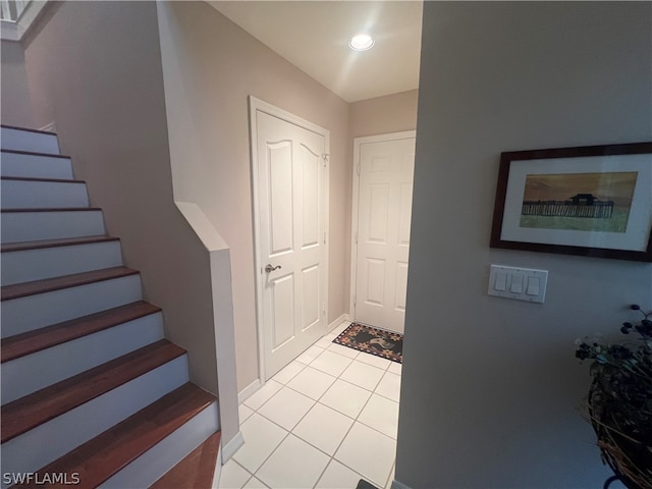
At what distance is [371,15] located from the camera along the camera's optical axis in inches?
57.0

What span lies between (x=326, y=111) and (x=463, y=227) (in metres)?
1.97

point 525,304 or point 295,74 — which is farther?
point 295,74

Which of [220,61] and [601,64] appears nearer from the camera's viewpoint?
[601,64]

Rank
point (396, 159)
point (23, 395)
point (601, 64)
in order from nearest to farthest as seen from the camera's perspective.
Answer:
point (601, 64)
point (23, 395)
point (396, 159)

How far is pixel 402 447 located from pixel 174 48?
2.29 m

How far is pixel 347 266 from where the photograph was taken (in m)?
3.02

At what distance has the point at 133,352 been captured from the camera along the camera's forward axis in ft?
4.77

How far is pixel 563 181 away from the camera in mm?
779

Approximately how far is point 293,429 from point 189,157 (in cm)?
179

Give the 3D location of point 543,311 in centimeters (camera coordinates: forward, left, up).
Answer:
(86, -74, -23)

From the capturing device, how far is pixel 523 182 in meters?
0.83

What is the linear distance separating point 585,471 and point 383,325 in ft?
6.72

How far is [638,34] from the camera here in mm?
672

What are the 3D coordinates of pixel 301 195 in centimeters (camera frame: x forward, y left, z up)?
(222, 22, 44)

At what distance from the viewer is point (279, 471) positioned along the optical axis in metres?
1.38

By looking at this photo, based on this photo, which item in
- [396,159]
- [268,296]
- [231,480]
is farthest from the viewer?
[396,159]

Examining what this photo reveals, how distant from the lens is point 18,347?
3.76 ft

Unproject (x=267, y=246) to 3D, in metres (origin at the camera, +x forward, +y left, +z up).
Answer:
(1.95, 0.45, -0.01)

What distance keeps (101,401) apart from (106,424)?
5.1 inches

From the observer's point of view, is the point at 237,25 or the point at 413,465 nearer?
the point at 413,465

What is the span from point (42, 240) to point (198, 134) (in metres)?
1.35

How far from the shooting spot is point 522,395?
3.03 ft
